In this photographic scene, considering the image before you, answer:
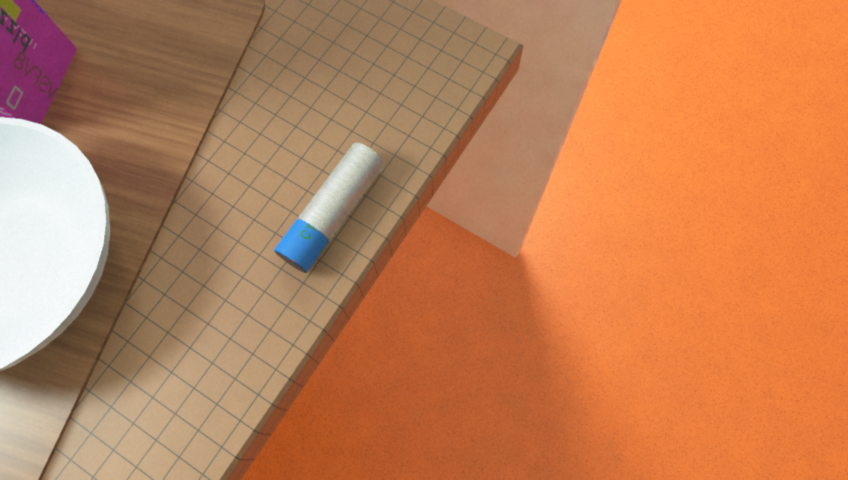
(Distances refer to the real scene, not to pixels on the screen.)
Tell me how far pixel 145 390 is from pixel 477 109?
0.683 ft

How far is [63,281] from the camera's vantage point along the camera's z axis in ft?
0.951

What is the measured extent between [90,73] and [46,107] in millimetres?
28

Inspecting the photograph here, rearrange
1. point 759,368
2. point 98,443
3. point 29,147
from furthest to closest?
1. point 759,368
2. point 29,147
3. point 98,443

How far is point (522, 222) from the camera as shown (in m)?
1.011

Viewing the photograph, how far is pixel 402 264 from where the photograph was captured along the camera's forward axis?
46.16 inches

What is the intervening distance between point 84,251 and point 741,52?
1368 mm

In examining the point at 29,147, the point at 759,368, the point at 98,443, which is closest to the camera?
the point at 98,443

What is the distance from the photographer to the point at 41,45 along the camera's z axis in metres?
0.310

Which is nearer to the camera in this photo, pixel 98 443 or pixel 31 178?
pixel 98 443

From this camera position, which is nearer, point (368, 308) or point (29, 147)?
point (29, 147)

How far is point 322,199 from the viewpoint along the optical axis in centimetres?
28.8

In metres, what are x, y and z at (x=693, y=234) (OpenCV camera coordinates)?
(0.509, -0.010, 1.180)

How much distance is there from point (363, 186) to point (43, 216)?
0.155 m

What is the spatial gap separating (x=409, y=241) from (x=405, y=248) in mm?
16

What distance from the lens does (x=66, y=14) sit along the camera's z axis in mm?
344

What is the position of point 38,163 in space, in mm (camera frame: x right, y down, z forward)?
(-183, -36, 297)

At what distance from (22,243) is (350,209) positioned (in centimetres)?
15.7

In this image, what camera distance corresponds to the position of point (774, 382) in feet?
3.572

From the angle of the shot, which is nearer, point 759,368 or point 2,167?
point 2,167

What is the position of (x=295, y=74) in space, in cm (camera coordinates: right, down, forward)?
(-6.8, -8.8, 33.2)

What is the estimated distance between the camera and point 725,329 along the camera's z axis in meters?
1.121

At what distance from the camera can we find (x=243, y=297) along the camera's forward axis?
29.2cm
